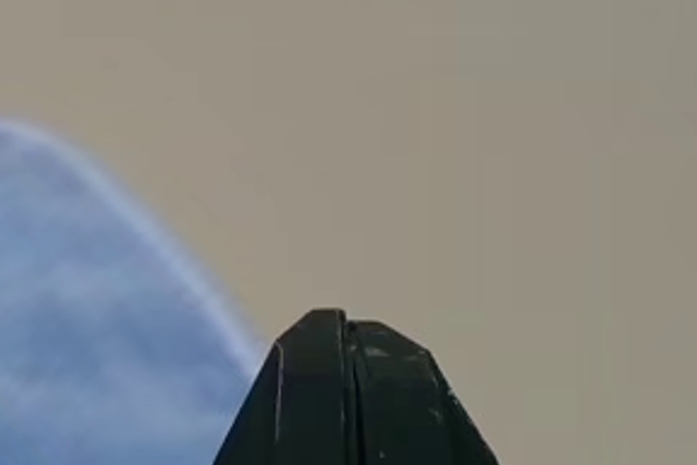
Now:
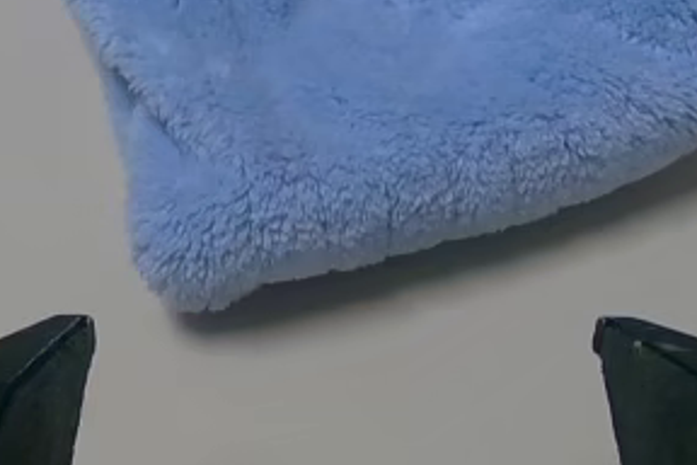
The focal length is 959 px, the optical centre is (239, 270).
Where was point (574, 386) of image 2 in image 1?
out of view
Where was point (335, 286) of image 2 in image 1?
out of view
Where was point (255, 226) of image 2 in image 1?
out of view
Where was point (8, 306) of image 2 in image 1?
out of view
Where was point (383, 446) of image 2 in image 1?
out of view
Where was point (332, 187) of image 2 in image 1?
out of view
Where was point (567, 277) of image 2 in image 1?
out of view
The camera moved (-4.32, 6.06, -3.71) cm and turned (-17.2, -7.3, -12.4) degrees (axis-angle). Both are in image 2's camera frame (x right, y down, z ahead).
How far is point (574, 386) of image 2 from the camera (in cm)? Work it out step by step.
In image 1: out of view, so can't triangulate
Depth ≈ 18.0 cm
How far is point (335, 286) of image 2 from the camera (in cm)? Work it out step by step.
In image 1: out of view, so can't triangulate
Depth ≈ 19.4 cm
